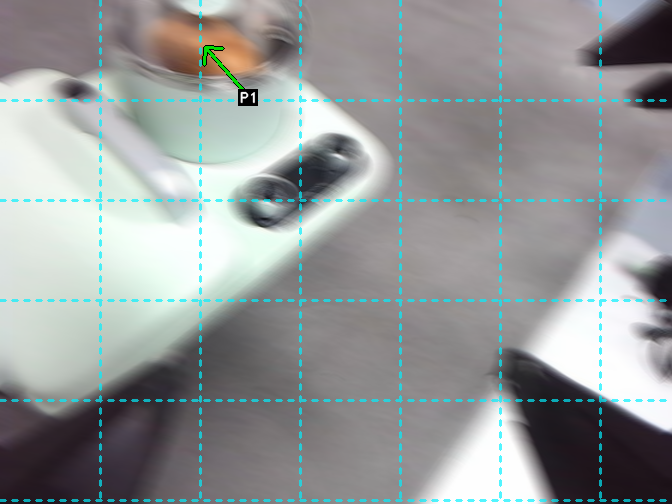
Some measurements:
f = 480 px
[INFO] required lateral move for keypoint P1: left
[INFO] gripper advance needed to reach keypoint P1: 30 centimeters
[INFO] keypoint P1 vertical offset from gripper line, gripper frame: up by 9 centimeters
